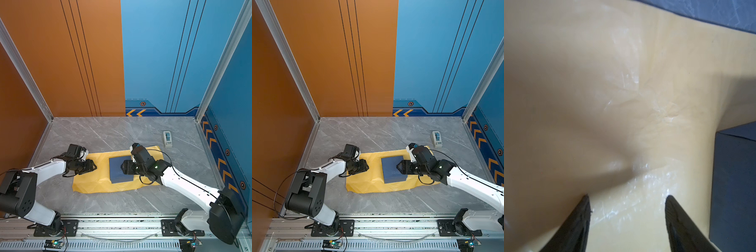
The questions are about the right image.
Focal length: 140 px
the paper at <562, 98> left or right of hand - Left.
